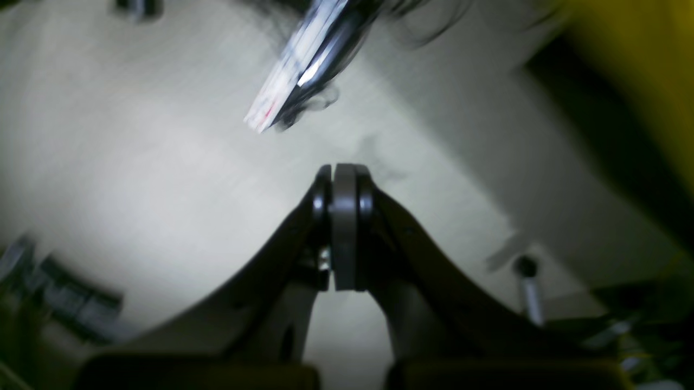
Of pixel (185, 199) and pixel (496, 342), the more distant from the viewpoint is pixel (185, 199).
In camera coordinates, pixel (490, 322) has a depth of 5 cm.
Between pixel (173, 202) and pixel (360, 218), the object deeper in the scene is pixel (173, 202).
The 3D distance between pixel (490, 322) and pixel (185, 199) comes to 31 cm.
